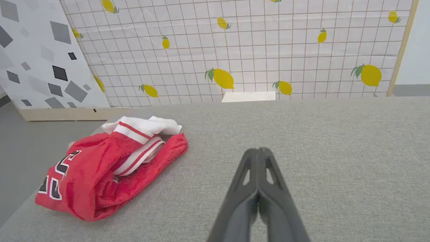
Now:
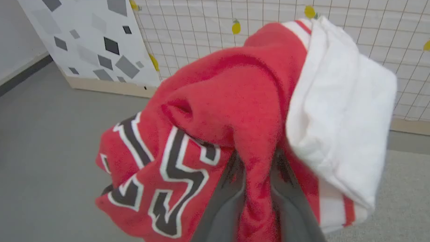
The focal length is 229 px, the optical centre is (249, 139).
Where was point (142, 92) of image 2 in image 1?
[93, 115]
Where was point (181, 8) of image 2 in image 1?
[117, 32]
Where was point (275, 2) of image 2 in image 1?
[193, 17]
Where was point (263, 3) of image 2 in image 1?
[183, 20]
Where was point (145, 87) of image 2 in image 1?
[94, 109]
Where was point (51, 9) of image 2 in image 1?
[3, 46]
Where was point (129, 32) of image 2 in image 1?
[74, 58]
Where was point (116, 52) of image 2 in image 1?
[65, 79]
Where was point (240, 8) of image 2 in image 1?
[166, 26]
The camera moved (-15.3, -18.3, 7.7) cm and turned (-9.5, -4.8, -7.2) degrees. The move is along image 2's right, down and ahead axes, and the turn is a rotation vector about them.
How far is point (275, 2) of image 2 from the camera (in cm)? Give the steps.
Same point in image 1: (193, 17)
Lens distortion: small
With the camera's turn undone = (193, 17) rotated by (9.5, 4.8, 7.2) degrees = (227, -40)
Shift in x = 227 − 275 = -48 px
Pixels from centre = 227 − 249 = -22 px
Depth = (focal length × move right − pixels from centre × move ahead) ÷ shift = (229 × (-15.3) − (-22) × 7.7) ÷ (-48) = (-3503.7 − (-169.4)) ÷ (-48) = -3334.3 ÷ (-48) = 69.5 cm
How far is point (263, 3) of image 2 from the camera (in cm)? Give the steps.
Same point in image 1: (183, 20)
Lens distortion: small
With the camera's turn undone = (183, 20) rotated by (9.5, 4.8, 7.2) degrees = (216, -37)
Shift in x = 216 − 263 = -47 px
Pixels from centre = 216 − 249 = -33 px
Depth = (focal length × move right − pixels from centre × move ahead) ÷ shift = (229 × (-15.3) − (-33) × 7.7) ÷ (-47) = (-3503.7 − (-254.1)) ÷ (-47) = -3249.6 ÷ (-47) = 69.1 cm
